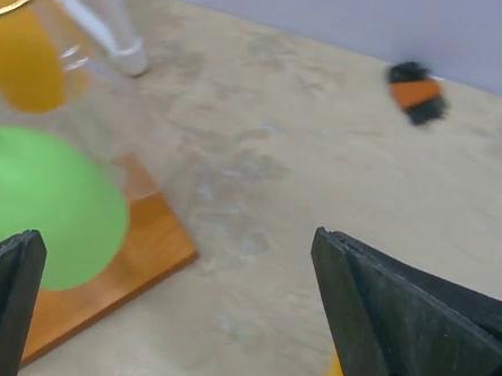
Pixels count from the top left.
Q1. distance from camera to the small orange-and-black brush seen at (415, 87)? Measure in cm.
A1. Approximately 52.5 centimeters

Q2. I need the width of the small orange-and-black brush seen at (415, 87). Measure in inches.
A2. Approximately 2.0 inches

